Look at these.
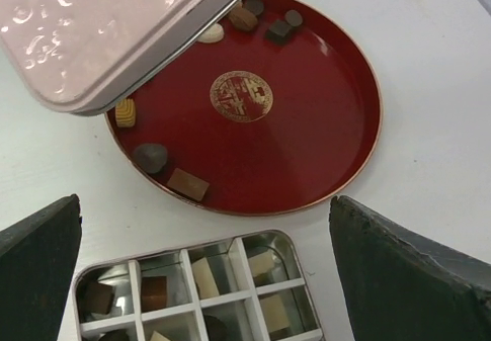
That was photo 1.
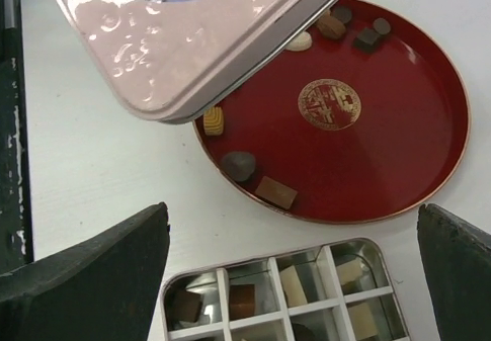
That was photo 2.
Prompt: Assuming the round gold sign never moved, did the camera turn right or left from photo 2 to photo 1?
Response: right

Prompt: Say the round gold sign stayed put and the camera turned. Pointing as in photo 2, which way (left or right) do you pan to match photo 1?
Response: right

